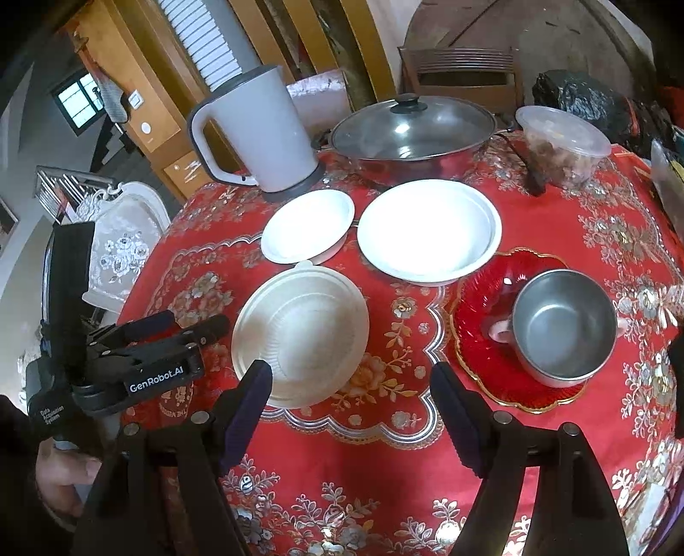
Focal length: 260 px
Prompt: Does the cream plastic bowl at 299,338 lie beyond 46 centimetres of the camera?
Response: no

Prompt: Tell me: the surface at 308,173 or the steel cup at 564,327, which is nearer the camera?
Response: the steel cup at 564,327

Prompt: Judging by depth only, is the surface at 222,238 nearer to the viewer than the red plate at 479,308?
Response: no

